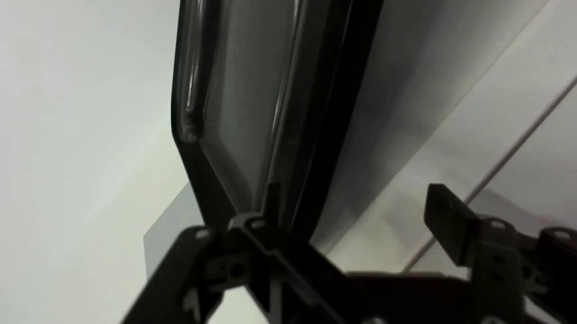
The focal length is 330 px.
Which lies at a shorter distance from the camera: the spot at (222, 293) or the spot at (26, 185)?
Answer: spot at (222, 293)
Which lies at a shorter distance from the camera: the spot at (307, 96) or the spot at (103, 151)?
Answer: spot at (307, 96)
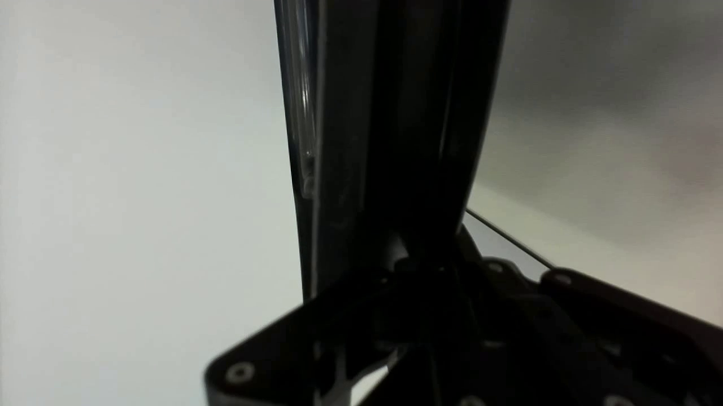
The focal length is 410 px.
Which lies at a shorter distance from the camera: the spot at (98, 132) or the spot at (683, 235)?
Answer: spot at (683, 235)
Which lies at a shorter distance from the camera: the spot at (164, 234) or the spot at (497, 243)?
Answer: spot at (497, 243)
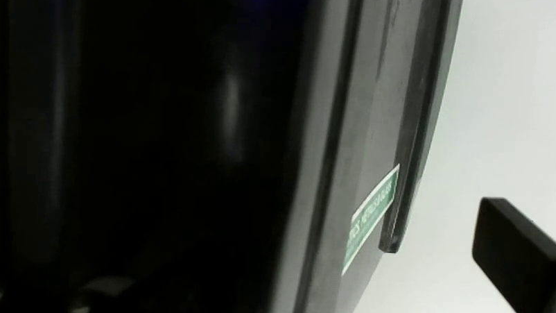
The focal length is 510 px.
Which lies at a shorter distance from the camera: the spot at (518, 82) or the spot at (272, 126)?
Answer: spot at (272, 126)
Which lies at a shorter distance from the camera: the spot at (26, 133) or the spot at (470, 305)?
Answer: spot at (26, 133)
